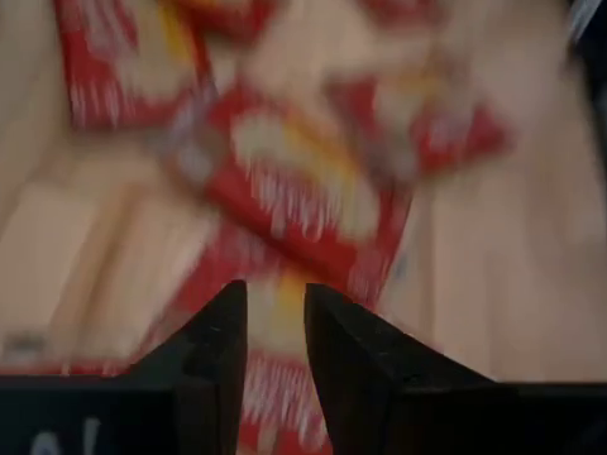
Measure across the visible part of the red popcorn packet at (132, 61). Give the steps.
Actual span ≈ 10.0 cm
Edge pixels: (64, 65), (207, 57)
Span in the image = √((207 − 64)² + (65 − 57)²) = 143 px
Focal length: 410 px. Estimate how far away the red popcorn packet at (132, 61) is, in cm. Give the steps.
Depth = focal length × actual span ÷ span in the image = 410 × 10.0 ÷ 143 = 28.7 cm
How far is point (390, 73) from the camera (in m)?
0.36
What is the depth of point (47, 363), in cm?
19.7
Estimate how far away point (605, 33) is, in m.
0.48
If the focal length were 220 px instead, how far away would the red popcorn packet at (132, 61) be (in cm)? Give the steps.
Depth = focal length × actual span ÷ span in the image = 220 × 10.0 ÷ 143 = 15.4 cm
